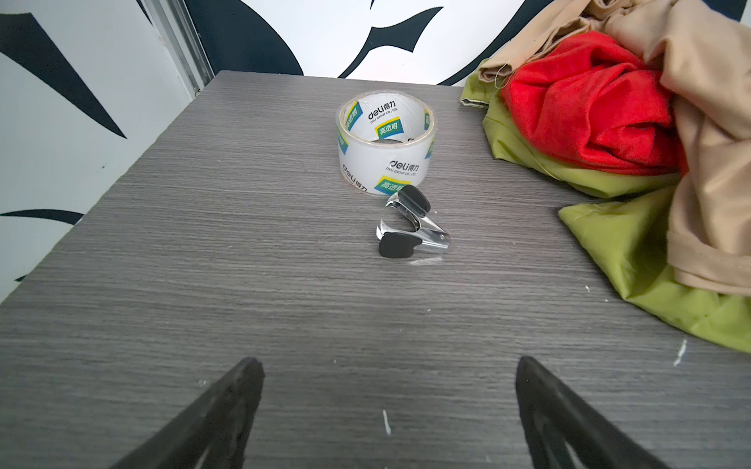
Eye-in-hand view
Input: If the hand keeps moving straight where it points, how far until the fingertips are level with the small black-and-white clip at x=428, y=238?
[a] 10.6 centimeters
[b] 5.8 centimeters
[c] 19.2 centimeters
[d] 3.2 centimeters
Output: a
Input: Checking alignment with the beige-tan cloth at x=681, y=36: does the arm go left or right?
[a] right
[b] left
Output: a
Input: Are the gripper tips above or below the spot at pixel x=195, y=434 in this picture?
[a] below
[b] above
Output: b
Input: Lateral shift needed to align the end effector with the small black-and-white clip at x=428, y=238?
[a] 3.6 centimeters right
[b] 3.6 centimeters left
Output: a
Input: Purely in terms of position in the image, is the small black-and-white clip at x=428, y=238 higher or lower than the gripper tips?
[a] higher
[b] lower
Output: a
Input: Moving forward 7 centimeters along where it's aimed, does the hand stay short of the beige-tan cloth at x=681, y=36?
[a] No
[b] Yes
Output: b
